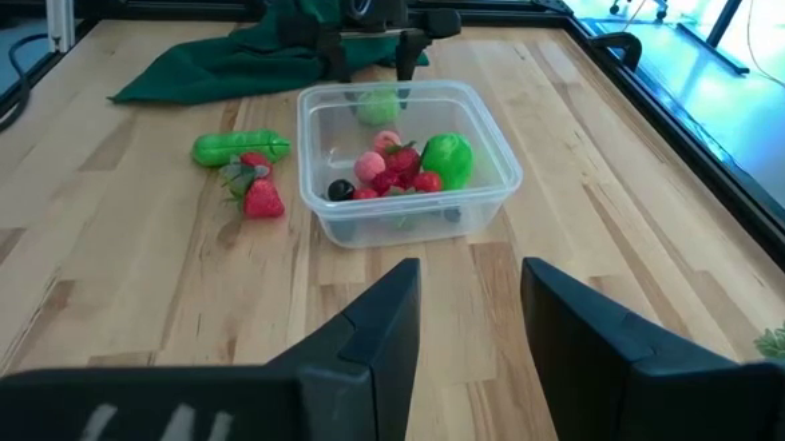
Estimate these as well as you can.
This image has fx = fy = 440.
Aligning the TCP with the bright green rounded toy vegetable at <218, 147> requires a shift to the left.
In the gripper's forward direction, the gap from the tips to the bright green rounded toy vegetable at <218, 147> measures 11.7 inches.
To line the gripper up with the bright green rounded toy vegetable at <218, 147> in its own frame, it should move 8.4 inches to the left and 1.5 inches down.
